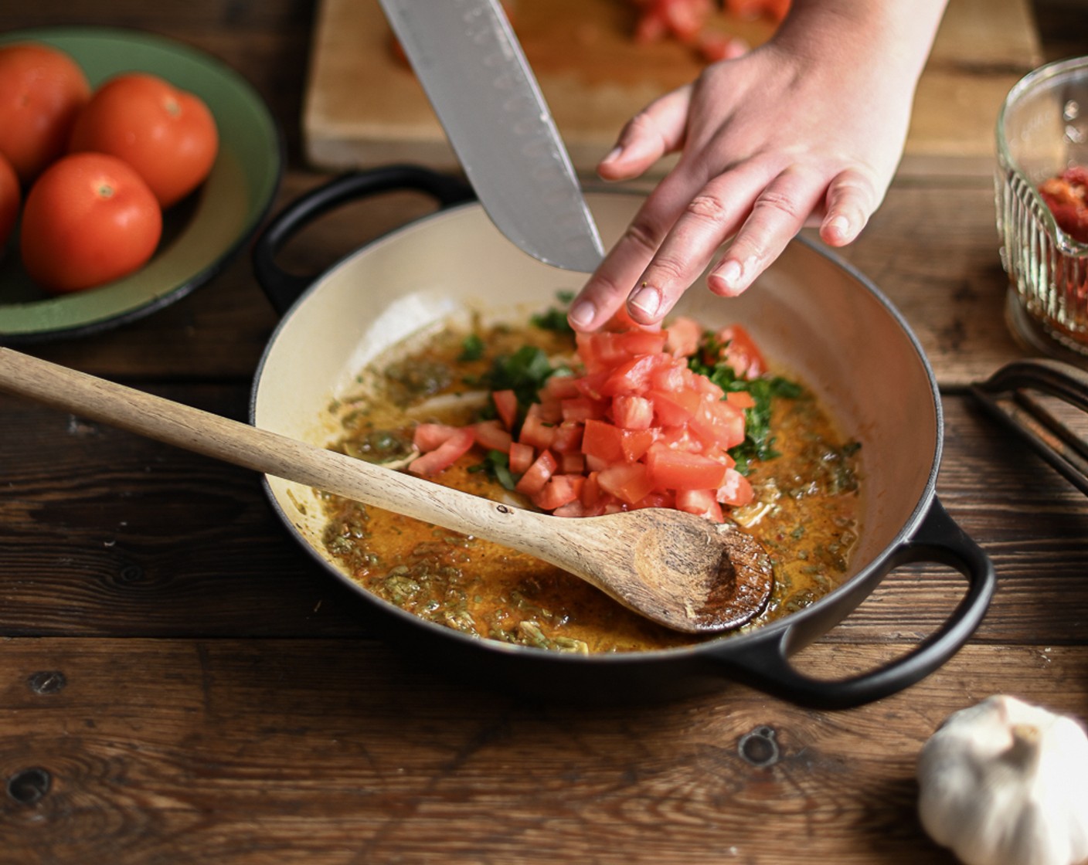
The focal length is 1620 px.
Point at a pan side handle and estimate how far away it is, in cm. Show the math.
Position in the image: (904, 668)
Edges: (771, 694), (989, 559)
Apparent size = √((989 − 771)² + (694 − 559)²) = 256 px
Physical size ≈ 9.1 cm
Distance from the camera = focal length × physical size ÷ apparent size = 1620 × 9.1 ÷ 256 = 57.6 cm
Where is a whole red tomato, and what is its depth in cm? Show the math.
Position in the image: (151, 132)
Edges: (90, 99), (211, 165)
Apparent size = √((211 − 90)² + (165 − 99)²) = 138 px
Physical size ≈ 6.8 cm
Distance from the camera = focal length × physical size ÷ apparent size = 1620 × 6.8 ÷ 138 = 79.8 cm
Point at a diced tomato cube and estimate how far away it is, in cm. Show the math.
Position in the image: (683, 469)
Edges: (647, 463), (725, 478)
Apparent size = √((725 − 647)² + (478 − 463)²) = 79 px
Physical size ≈ 3.3 cm
Distance from the camera = focal length × physical size ÷ apparent size = 1620 × 3.3 ÷ 79 = 67.7 cm
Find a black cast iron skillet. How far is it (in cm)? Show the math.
Position in the image: (773, 313)
Edges: (256, 274), (991, 574)
Apparent size = √((991 − 256)² + (574 − 274)²) = 794 px
Physical size ≈ 35.7 cm
Distance from the camera = focal length × physical size ÷ apparent size = 1620 × 35.7 ÷ 794 = 72.8 cm
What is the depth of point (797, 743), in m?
0.625
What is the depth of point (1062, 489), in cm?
72.0
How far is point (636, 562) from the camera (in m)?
0.641
